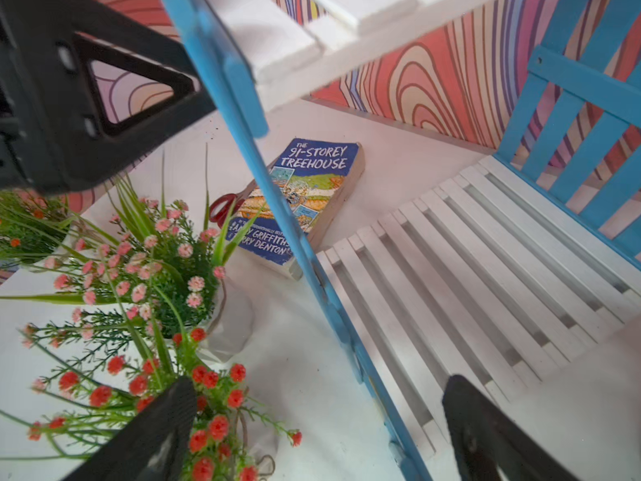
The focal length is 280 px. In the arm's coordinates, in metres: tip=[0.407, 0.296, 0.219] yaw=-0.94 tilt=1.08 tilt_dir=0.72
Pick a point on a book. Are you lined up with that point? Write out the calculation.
Book: pixel (317, 170)
Going straight down, the gripper lands at: (358, 423)
Gap right in the picture ≈ -0.039 m
Gap up in the picture ≈ 0.290 m
Picture right, in the arm's axes = (cos(yaw), sin(yaw)) = (cos(-0.94), sin(-0.94)) = (0.590, -0.808)
Picture up, in the arm's axes = (-sin(yaw), cos(yaw)) = (0.808, 0.590)
Move = gap right · picture right + gap up · picture up = -0.039 · (0.590, -0.808) + 0.290 · (0.808, 0.590) = (0.211, 0.203) m
New position = tip + move = (0.407, 0.296) + (0.211, 0.203) = (0.618, 0.499) m
Distance to move = √(0.211² + 0.203²) = 0.293 m
Lined up (within 0.02 m)? 0.293 ≥ 0.02, so no
